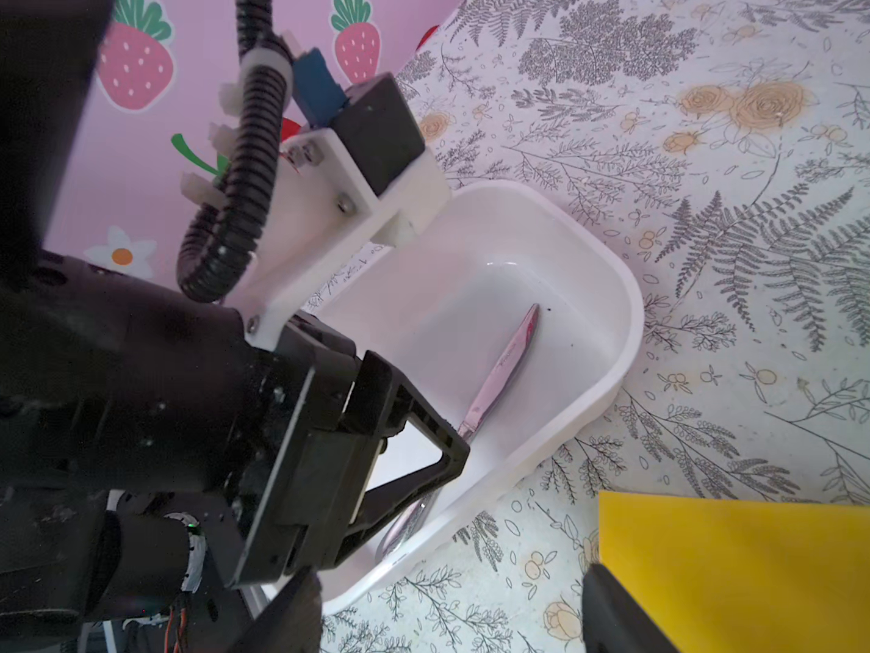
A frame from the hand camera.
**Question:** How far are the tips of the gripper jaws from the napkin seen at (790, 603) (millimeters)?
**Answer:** about 179mm

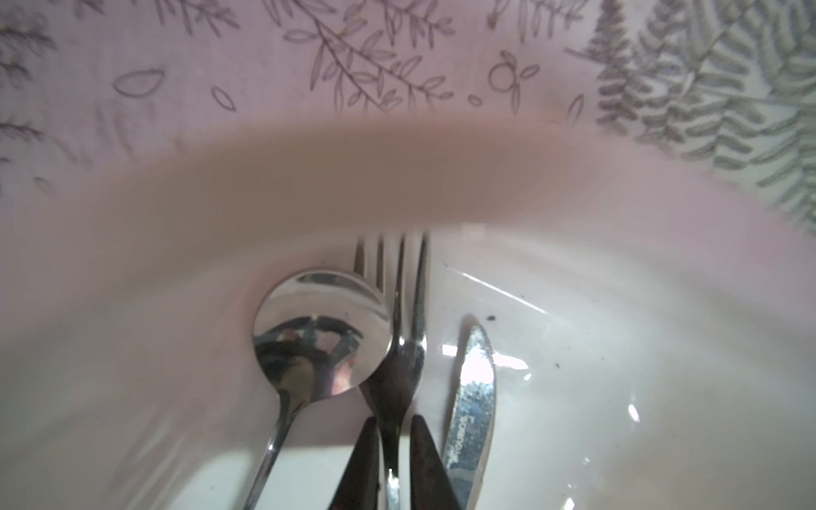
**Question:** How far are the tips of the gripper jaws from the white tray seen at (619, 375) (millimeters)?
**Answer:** about 82mm

